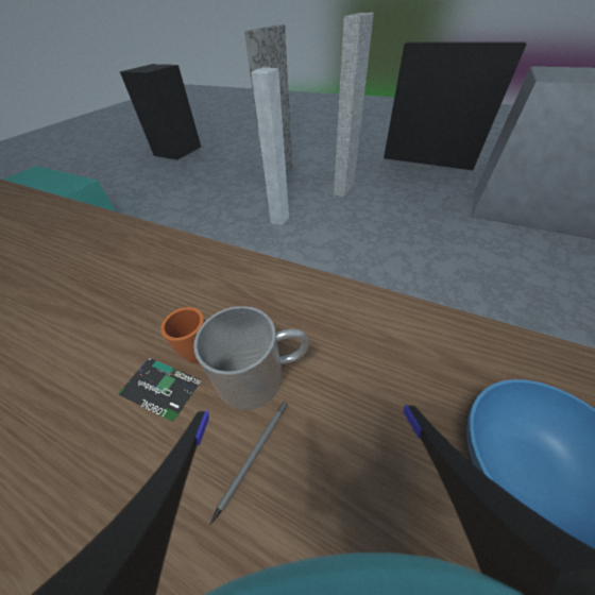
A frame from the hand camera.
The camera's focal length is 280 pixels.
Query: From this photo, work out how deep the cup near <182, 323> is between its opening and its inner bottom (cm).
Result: 6 cm
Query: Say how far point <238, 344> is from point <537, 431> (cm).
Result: 34 cm
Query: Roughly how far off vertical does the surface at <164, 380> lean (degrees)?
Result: 90 degrees
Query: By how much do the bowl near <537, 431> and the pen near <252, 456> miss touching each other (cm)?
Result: 18 cm
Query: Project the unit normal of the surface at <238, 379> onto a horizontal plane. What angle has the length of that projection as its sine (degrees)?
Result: 90 degrees
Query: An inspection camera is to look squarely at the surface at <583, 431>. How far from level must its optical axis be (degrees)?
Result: 28 degrees
